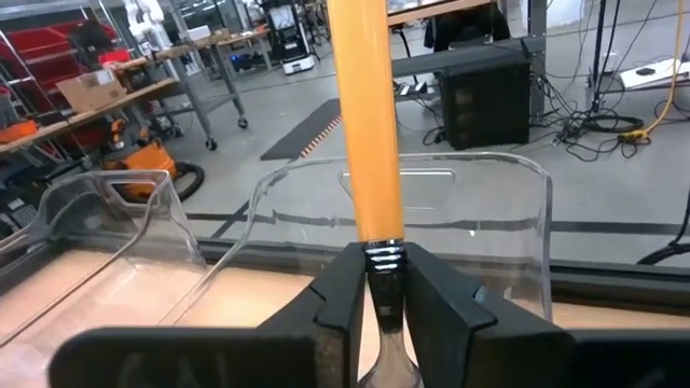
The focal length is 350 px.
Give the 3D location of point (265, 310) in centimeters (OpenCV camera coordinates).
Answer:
(-6.5, 9.4, 28.4)

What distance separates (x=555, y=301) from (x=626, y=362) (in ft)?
0.73

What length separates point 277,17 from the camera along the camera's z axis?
5.78 metres

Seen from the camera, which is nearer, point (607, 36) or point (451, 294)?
point (451, 294)

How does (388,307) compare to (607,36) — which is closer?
(388,307)

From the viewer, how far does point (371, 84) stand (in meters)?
0.09

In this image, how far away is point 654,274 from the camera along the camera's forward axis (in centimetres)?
20.6

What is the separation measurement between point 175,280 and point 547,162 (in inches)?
81.26

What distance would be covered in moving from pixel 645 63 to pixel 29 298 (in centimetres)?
320.2

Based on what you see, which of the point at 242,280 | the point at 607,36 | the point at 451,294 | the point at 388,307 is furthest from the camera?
the point at 607,36

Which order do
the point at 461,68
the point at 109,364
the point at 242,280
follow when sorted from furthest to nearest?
1. the point at 461,68
2. the point at 242,280
3. the point at 109,364

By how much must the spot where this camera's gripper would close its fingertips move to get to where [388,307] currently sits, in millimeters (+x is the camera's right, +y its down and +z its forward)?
(1, 12, -13)

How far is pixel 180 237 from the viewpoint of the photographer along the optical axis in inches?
13.54

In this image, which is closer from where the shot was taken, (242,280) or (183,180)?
(242,280)

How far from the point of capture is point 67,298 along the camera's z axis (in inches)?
14.21

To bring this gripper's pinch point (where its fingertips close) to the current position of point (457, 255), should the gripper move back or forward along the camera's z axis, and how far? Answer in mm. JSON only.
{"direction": "forward", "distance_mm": 141}

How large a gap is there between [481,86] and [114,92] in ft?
8.51

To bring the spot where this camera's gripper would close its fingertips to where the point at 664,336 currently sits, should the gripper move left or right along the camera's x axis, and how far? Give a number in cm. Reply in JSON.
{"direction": "right", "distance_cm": 2.1}

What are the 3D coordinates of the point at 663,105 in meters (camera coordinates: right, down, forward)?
(1.924, -0.549, 2.103)

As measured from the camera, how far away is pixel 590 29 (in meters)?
3.39

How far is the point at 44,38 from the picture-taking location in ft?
11.45

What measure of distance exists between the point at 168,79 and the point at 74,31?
131.8 centimetres

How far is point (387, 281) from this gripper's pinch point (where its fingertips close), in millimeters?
15

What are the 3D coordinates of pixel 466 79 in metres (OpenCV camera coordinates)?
(0.717, -0.695, 2.082)

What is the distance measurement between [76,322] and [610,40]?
129.33 inches

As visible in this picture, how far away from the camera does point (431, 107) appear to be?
9.732ft

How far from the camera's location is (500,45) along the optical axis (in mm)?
2167
